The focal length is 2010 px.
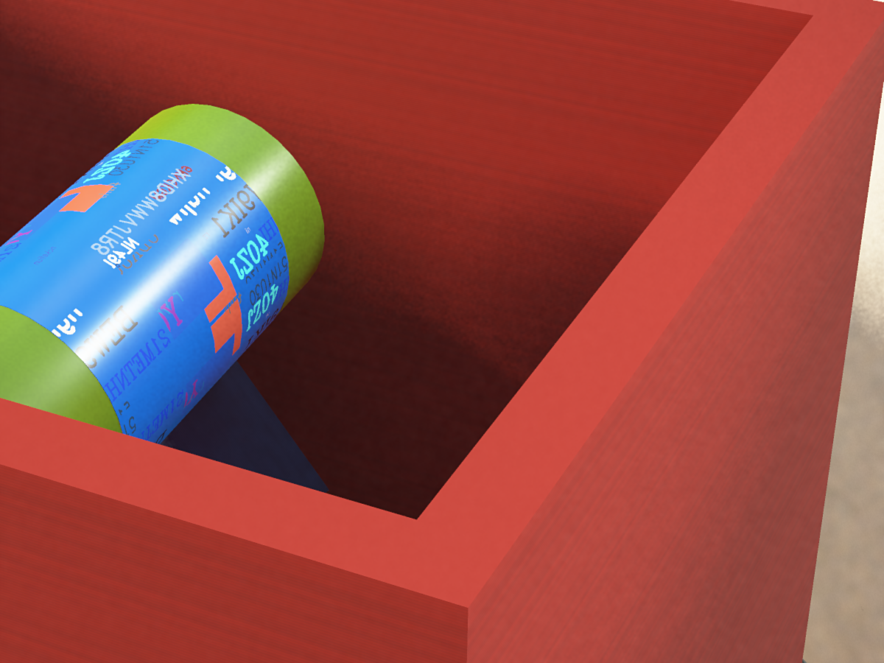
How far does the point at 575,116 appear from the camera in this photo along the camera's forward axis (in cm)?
41.3

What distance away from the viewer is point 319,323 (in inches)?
18.51

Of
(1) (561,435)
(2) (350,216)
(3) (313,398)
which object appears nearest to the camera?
(1) (561,435)

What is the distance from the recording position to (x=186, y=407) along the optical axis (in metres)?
0.373

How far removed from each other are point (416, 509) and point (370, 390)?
0.033 m

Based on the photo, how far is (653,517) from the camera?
0.303 meters

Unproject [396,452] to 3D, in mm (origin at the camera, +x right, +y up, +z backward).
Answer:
(-11, -29, -479)

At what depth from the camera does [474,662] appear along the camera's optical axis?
238mm

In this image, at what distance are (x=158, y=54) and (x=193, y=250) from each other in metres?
0.096

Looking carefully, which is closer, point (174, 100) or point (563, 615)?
point (563, 615)

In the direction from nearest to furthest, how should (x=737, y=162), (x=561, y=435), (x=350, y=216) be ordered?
(x=561, y=435)
(x=737, y=162)
(x=350, y=216)

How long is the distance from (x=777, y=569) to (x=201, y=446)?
4.85 inches

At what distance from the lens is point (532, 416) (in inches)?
10.42

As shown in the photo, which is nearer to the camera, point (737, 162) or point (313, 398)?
point (737, 162)

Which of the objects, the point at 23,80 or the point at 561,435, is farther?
the point at 23,80

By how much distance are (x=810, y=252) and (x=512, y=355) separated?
0.100 m

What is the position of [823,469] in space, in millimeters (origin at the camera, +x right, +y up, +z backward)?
(83, -30, -437)

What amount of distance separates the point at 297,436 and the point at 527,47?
0.418 feet

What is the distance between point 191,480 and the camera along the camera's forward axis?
0.825ft

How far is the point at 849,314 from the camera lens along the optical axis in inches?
16.59

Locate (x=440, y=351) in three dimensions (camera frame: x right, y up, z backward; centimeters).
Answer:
(0.0, -0.5, -45.9)

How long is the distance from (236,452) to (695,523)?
0.132 meters

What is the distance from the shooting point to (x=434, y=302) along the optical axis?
17.82 inches
